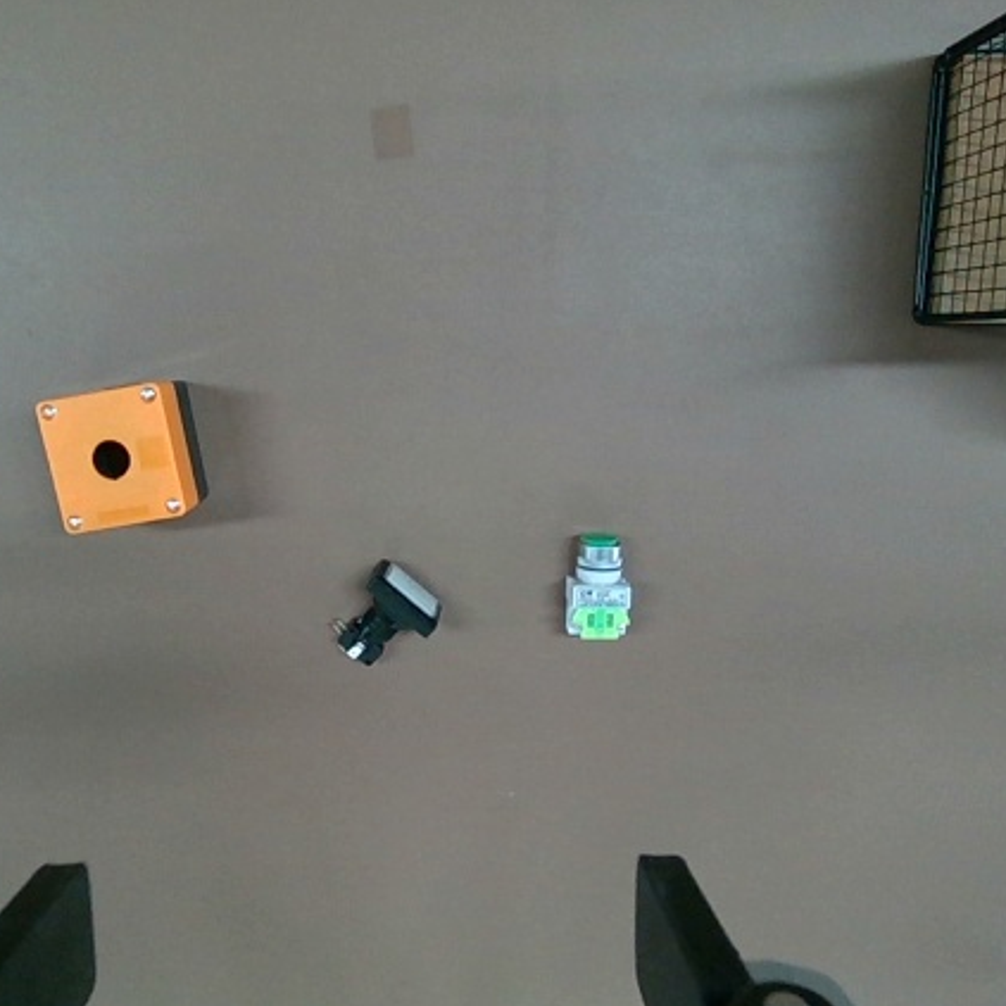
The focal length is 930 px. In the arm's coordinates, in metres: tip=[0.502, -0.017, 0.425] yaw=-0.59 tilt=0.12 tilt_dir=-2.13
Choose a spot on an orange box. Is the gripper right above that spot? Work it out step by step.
Orange box: pixel (122, 445)
Where the gripper would land: (409, 487)
Offset right in the image ~ -0.161 m
Offset up in the image ~ 0.037 m
Image right, in the arm's axes = (cos(yaw), sin(yaw)) = (cos(-0.59), sin(-0.59)) = (0.831, -0.556)
Image up, in the arm's axes = (-sin(yaw), cos(yaw)) = (0.556, 0.831)
Move = offset right * image right + offset up * image up = -0.161 * (0.831, -0.556) + 0.037 * (0.556, 0.831) = (-0.113, 0.120) m
Target = tip + move = (0.502, -0.017) + (-0.113, 0.120) = (0.389, 0.103) m
Distance to move = sqrt((-0.113)**2 + 0.120**2) = 0.165 m
Lined up (within 0.02 m)? 0.165 >= 0.02, so no
